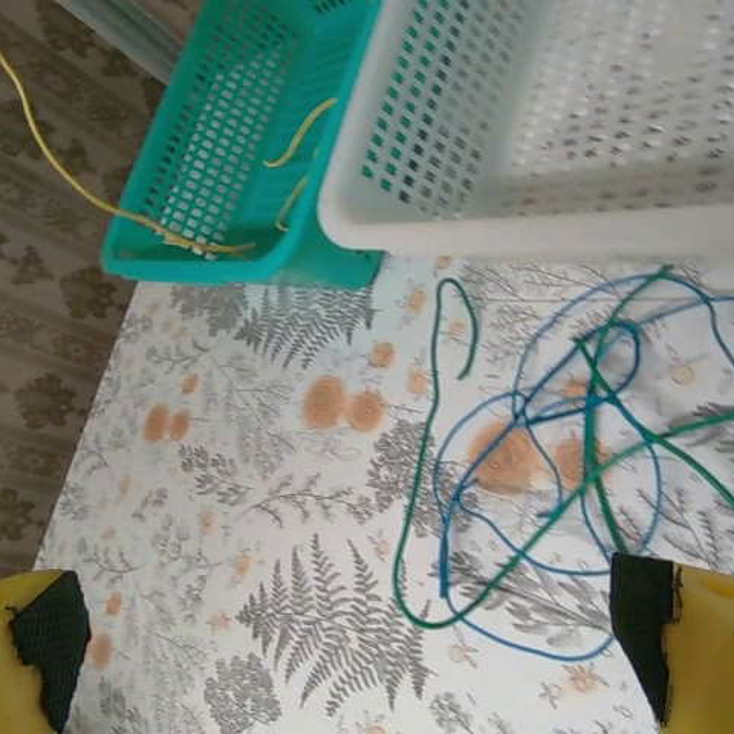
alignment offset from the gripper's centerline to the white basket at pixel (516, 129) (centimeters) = right by 11.2, up by 4.8
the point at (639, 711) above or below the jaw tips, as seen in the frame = below
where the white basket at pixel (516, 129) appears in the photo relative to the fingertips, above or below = above
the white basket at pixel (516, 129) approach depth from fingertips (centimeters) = 34.3
